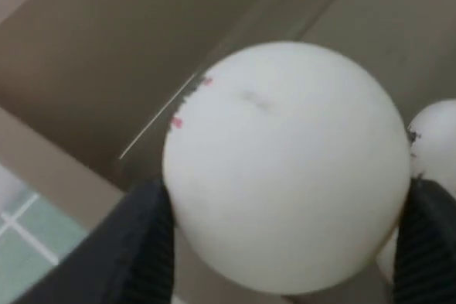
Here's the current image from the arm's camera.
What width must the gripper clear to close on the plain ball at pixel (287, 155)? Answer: around 0.038m
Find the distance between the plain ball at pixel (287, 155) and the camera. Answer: around 0.102m
